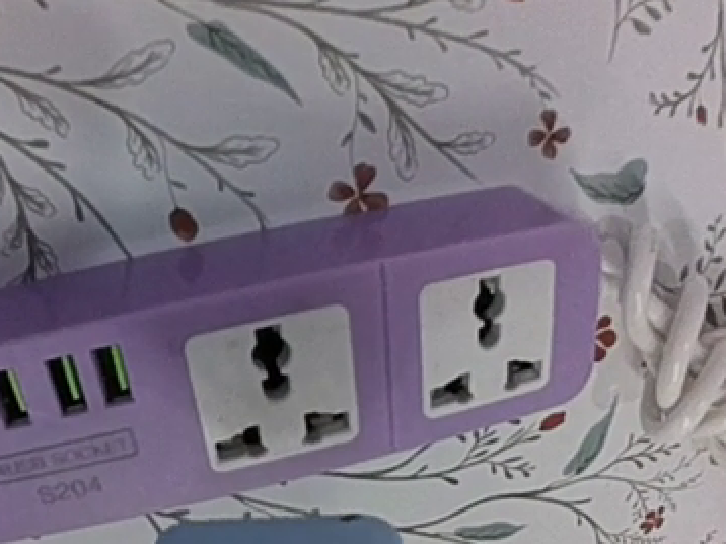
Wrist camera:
- proximity winner the point at (457, 518) vs the point at (637, 78): the point at (637, 78)
- depth reading for the point at (171, 352): 13cm
- excess range of the point at (660, 376) relative to the point at (542, 299): 3cm
- measured depth of the point at (41, 151): 14cm
- depth at the point at (680, 467): 25cm
